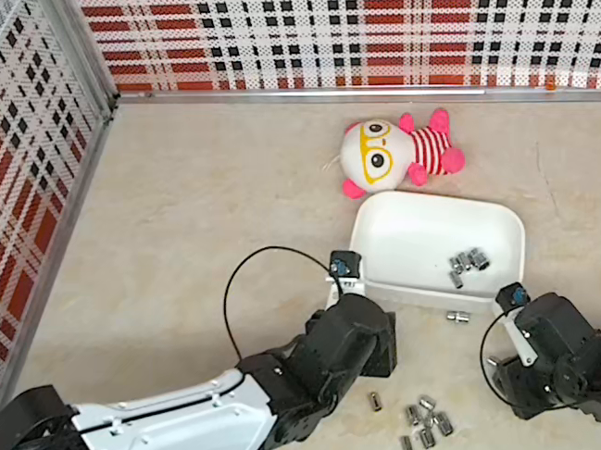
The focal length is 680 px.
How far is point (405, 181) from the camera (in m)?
1.09
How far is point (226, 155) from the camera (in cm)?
116.7
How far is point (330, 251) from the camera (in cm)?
78.2
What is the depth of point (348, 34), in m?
1.20
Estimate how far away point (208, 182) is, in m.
1.12
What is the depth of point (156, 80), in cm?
126.7
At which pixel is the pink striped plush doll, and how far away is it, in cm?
(377, 155), 105.3 cm
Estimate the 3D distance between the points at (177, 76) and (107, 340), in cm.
52.4
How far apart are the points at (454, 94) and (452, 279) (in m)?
0.44
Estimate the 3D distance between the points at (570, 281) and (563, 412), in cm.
19.5
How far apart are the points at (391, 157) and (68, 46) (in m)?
0.58
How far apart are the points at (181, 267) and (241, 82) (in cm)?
40.5
